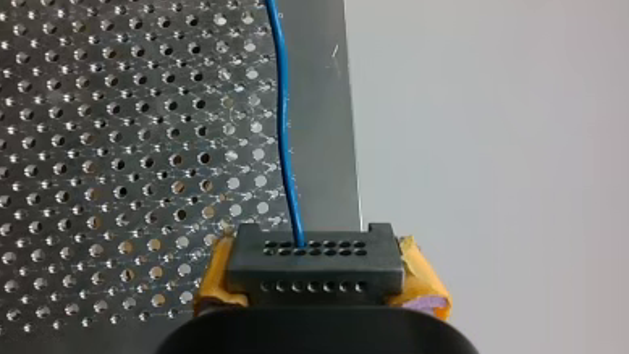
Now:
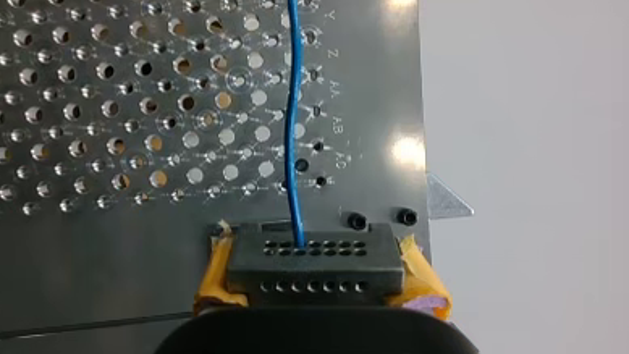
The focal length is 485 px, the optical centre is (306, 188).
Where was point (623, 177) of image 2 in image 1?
[530, 292]
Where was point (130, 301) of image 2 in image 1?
out of view
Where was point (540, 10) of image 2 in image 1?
[453, 167]
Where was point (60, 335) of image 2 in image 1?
out of view
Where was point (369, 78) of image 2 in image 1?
[321, 222]
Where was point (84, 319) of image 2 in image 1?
out of view
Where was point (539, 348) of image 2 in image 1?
out of view
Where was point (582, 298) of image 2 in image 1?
out of view
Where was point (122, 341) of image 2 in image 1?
out of view
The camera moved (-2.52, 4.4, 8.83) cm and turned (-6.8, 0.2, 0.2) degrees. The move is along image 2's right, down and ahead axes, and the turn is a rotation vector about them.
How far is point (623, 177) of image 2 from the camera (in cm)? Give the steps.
Match in image 1: (530, 292)
Lens distortion: small
With the camera's turn undone = (530, 292) rotated by (6.8, -0.2, -0.2) degrees = (524, 232)
Disparity in x = 524 − 623 = -99 px
Pixels from centre = 524 − 306 = 218 px
Depth = (focal length × move right − pixels from centre × move ahead) ÷ disparity = (485 × (-2.52) − 218 × 8.83) ÷ (-99) = (-1222.2 − 1924.94) ÷ (-99) = -3147.14 ÷ (-99) = 31.8 cm
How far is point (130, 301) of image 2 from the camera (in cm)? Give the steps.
Match in image 1: out of view, so can't triangulate
Depth by eye ≈ 27.7 cm
